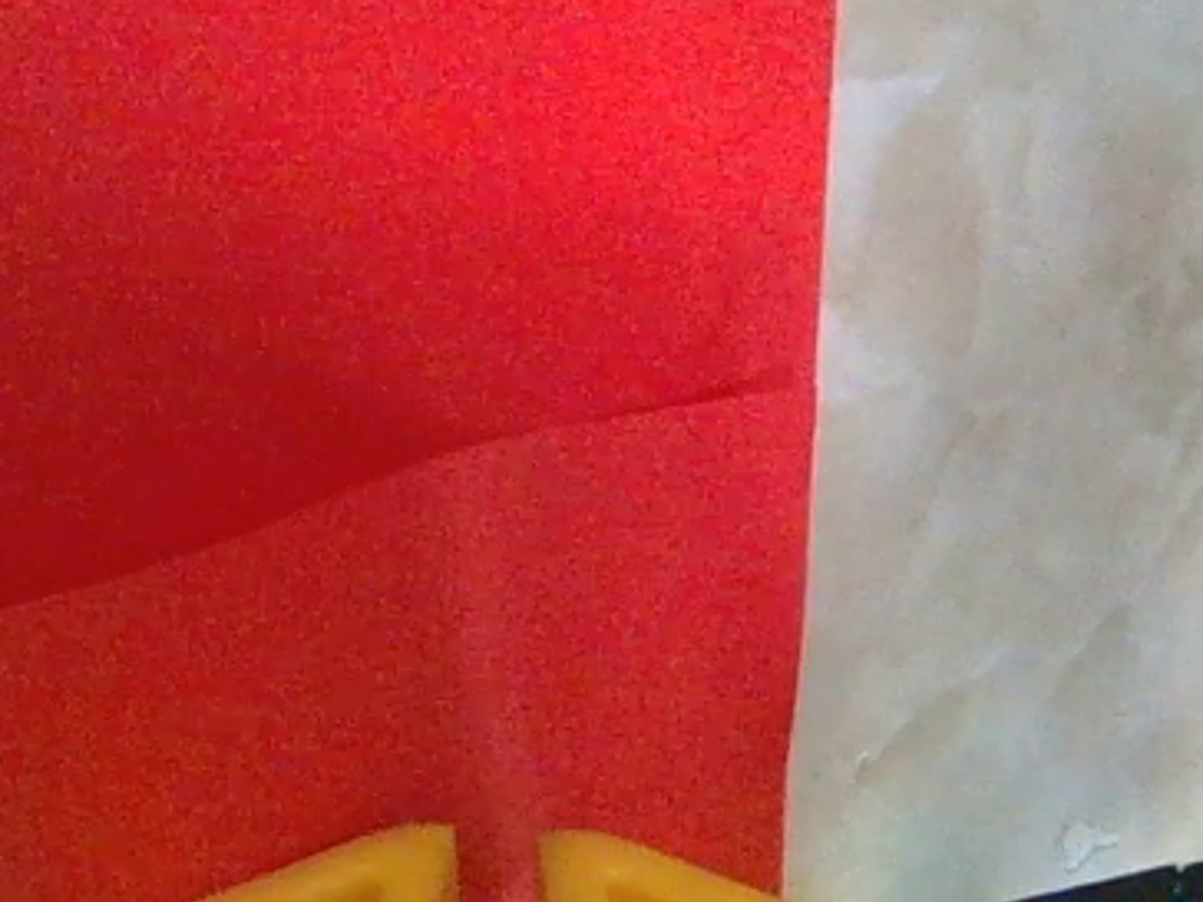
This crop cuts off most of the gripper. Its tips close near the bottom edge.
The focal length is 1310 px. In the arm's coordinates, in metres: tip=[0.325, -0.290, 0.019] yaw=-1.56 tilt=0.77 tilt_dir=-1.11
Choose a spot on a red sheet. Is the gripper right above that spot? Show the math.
Red sheet: pixel (84, 94)
Spot straight below the gripper: (470, 877)
Error right in the picture: about -0.026 m
Error up in the picture: about 0.054 m
Picture right, in the arm's axes = (cos(yaw), sin(yaw)) = (cos(-1.56), sin(-1.56)) = (0.011, -1.000)
Picture up, in the arm's axes = (-sin(yaw), cos(yaw)) = (1.000, 0.011)
Move = error right * picture right + error up * picture up = -0.026 * (0.011, -1.000) + 0.054 * (1.000, 0.011) = (0.054, 0.027) m
Target = tip + move = (0.325, -0.290) + (0.054, 0.027) = (0.379, -0.263) m
Distance to move = sqrt(0.054^2 + 0.027^2) = 0.060 m
Lined up (within 0.02 m)? 0.060 >= 0.02, so no
